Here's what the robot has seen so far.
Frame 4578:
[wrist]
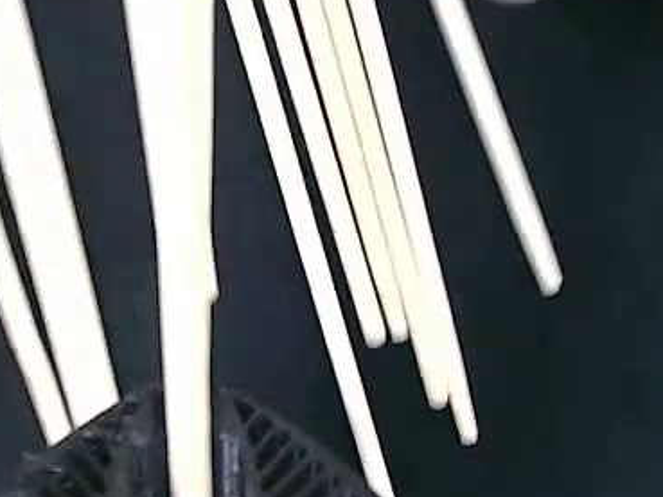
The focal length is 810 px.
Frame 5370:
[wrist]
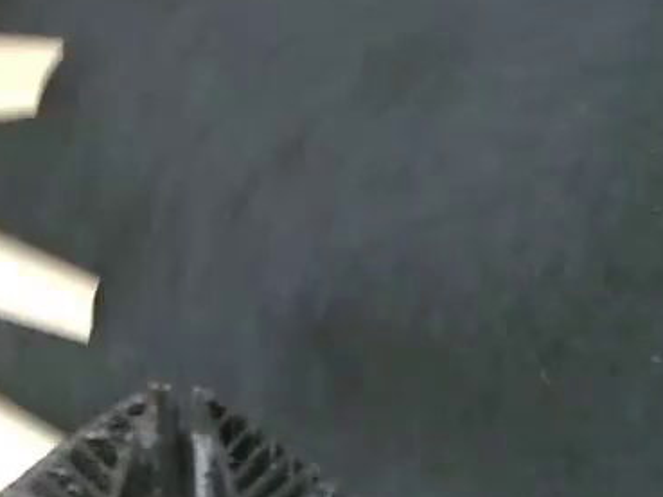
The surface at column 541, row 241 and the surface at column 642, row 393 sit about 40 mm from each other.
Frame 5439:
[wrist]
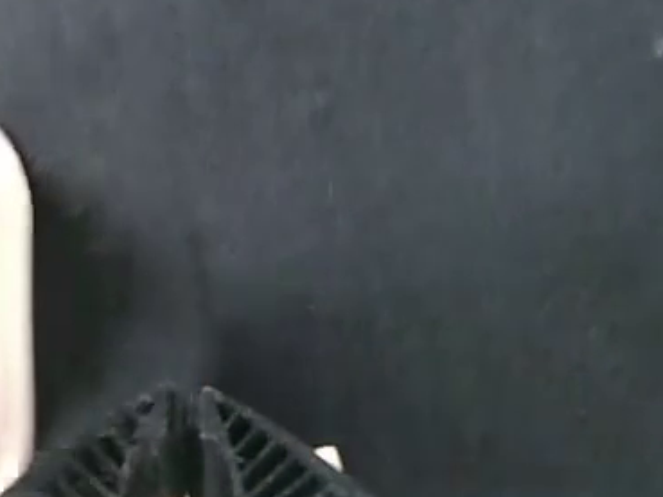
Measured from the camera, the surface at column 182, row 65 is 123 mm away.
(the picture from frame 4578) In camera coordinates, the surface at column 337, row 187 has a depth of 202 mm.
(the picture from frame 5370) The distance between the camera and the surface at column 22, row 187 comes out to 158 mm.
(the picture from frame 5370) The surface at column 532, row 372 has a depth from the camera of 179 mm.
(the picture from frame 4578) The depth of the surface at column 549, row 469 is 231 mm.
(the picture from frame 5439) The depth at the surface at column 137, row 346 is 128 mm.
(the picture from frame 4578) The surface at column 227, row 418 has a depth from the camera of 124 mm.
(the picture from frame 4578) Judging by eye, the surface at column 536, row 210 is 218 mm from the camera.
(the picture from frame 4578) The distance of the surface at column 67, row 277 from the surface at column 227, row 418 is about 79 mm.
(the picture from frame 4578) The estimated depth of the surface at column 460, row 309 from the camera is 218 mm.
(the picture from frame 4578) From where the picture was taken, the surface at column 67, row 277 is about 185 mm away.
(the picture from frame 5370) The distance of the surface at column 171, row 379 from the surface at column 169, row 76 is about 61 mm.
